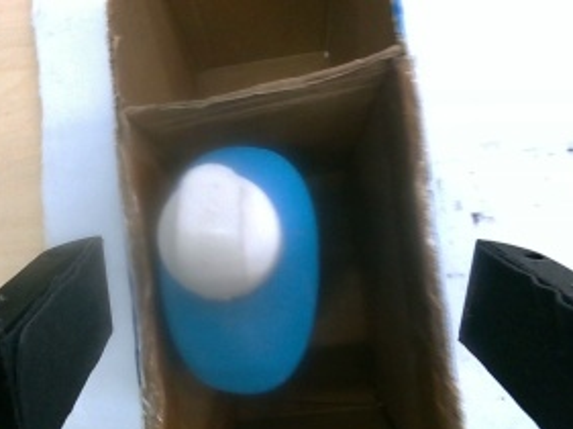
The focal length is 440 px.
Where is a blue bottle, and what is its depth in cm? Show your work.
Location: (259, 327)
Edge pixels: (237, 148), (237, 393)
Size in the image = 393 − 148 = 245 px
Physical size ≈ 8.0 cm
Distance = focal length × physical size / size in the image = 440 × 8.0 / 245 = 14.4 cm
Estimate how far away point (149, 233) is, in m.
0.155
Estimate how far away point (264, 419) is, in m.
0.284
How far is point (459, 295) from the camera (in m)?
0.288
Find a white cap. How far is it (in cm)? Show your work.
Location: (219, 231)
Edge pixels: (186, 285), (253, 185)
Size in the image = √((253 − 186)² + (285 − 185)²) = 120 px
Physical size ≈ 3.0 cm
Distance = focal length × physical size / size in the image = 440 × 3.0 / 120 = 11.0 cm
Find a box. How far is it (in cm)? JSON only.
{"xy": [410, 254], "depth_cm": 15.1}
